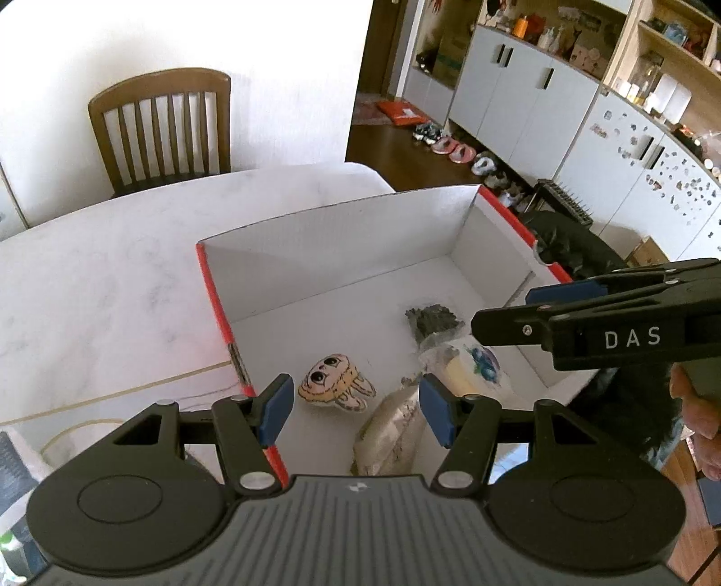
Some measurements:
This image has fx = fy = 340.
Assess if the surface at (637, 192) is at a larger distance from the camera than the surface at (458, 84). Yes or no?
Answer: No.
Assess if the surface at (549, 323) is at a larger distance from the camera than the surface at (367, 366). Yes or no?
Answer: No.
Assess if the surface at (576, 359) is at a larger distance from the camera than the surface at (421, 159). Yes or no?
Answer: No.
